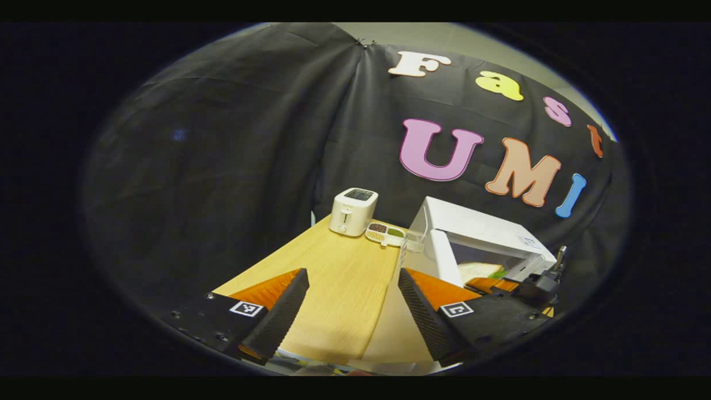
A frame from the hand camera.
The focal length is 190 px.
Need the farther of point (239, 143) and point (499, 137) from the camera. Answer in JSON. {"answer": "point (499, 137)"}
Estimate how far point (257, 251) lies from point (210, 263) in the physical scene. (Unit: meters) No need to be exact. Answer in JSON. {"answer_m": 0.22}
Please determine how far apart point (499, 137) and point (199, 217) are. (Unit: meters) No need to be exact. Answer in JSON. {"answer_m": 1.06}
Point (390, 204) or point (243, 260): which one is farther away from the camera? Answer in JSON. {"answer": "point (390, 204)"}
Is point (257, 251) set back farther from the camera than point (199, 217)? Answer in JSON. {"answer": true}
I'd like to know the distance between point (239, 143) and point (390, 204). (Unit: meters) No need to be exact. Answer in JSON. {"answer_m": 0.63}
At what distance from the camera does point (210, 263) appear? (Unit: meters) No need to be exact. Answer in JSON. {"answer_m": 0.46}
